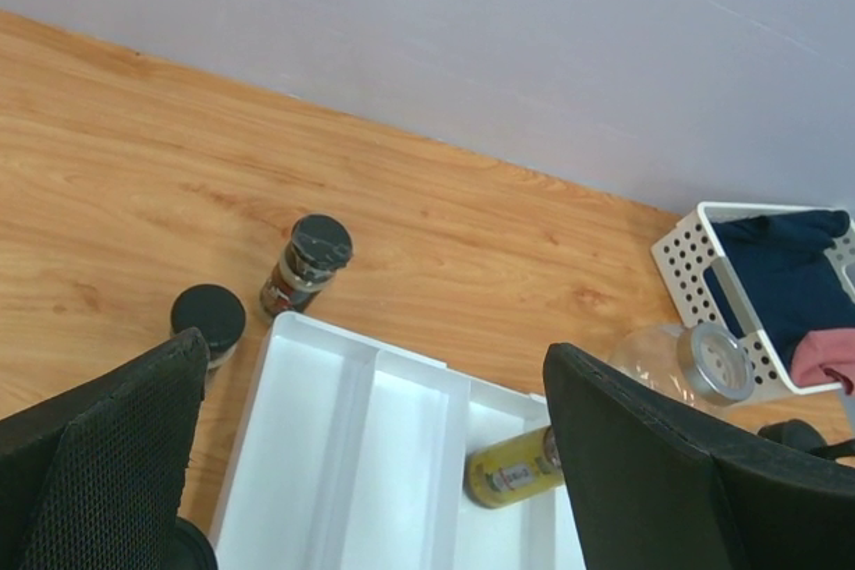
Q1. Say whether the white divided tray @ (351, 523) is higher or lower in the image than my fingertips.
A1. lower

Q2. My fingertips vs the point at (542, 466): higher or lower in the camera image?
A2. higher

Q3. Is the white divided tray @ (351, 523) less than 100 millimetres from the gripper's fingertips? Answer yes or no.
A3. no

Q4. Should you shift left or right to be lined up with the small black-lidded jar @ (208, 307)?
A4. left

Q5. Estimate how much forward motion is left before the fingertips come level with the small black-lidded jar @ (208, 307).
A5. 11.8 centimetres

